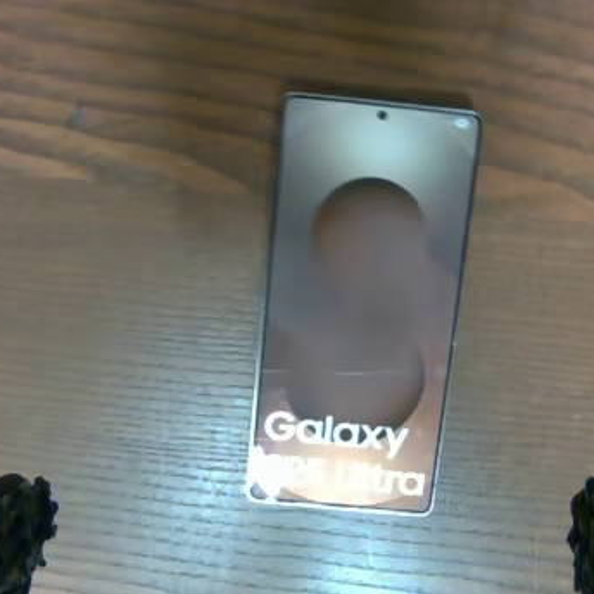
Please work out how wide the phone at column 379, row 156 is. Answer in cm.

7.5 centimeters

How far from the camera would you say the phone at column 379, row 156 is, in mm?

The depth is 212 millimeters.

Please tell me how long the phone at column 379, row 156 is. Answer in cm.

Somewhere around 16.1 centimeters.

